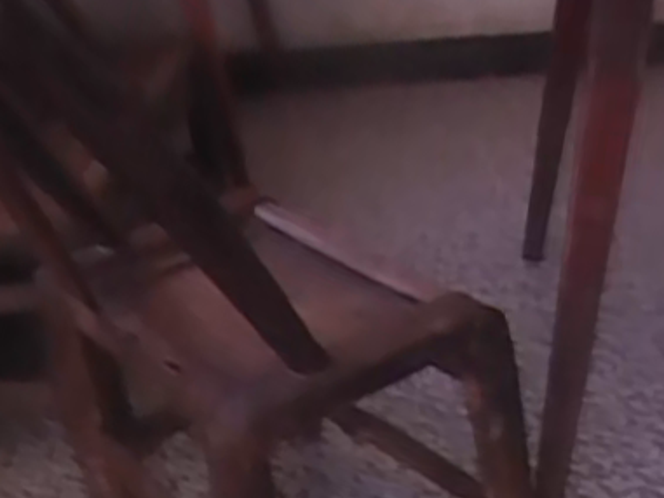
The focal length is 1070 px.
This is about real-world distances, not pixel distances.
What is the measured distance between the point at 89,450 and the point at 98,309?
8.06 inches

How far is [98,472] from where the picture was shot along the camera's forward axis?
1.074m

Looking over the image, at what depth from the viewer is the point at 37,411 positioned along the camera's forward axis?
126.2 centimetres

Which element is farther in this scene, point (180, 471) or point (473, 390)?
point (180, 471)

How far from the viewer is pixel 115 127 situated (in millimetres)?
698

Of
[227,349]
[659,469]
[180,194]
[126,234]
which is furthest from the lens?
[659,469]

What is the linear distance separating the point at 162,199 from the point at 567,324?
1.448 feet

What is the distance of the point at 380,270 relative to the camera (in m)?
0.966

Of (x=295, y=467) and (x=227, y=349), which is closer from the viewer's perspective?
(x=227, y=349)

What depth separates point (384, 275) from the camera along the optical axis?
0.962 meters

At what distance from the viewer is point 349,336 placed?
2.967 ft

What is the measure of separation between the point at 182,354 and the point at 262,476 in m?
0.132

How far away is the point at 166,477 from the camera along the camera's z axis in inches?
48.70

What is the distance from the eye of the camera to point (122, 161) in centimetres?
70.1

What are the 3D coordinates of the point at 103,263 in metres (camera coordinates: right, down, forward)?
(-0.221, 0.015, 1.046)

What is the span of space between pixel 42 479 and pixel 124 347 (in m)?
0.421

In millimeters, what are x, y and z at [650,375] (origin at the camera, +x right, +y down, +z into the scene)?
(388, 154, 1294)

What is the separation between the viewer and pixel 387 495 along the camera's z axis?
113.3 cm

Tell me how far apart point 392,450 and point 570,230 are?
13.37 inches

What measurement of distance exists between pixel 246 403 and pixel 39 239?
25.0cm

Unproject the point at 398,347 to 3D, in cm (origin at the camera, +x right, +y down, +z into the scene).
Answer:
(5.3, 7.8, 85.1)

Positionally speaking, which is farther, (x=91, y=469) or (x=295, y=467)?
(x=295, y=467)

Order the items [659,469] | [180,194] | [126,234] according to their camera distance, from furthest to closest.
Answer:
1. [659,469]
2. [126,234]
3. [180,194]
